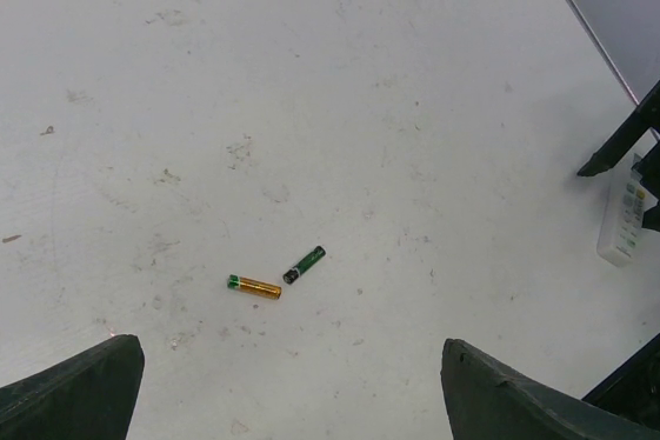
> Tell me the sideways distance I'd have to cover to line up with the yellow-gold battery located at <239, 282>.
It comes to 2.0 inches left.
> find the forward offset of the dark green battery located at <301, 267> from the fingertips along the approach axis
7.9 inches in the pointing direction.
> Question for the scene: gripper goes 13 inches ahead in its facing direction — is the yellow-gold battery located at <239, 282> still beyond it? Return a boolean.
False
